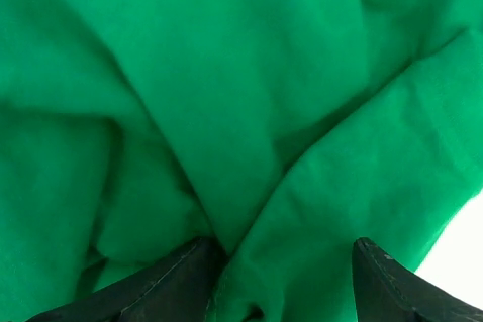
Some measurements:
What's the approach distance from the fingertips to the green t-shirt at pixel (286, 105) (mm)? About 31 millimeters.
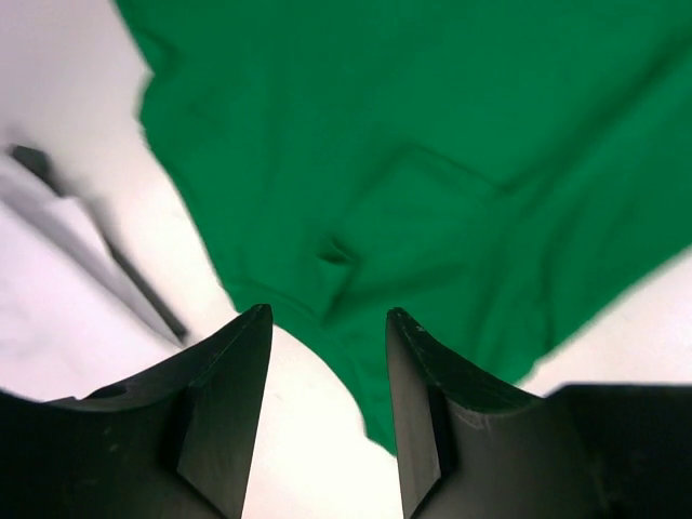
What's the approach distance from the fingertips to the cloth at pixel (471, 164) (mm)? About 164 millimeters.
